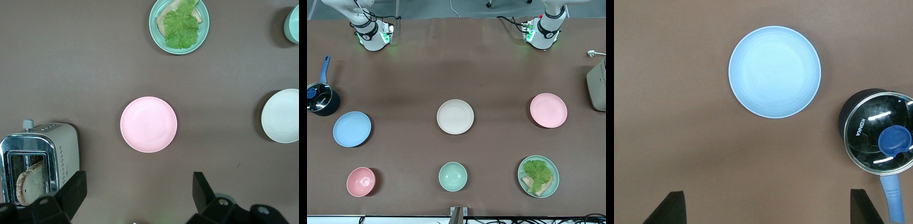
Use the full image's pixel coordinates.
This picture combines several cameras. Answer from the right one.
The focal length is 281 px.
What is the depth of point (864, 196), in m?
0.136
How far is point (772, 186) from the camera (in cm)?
66.6
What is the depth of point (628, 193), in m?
0.670
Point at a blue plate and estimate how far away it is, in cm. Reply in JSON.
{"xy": [775, 71], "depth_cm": 62.8}
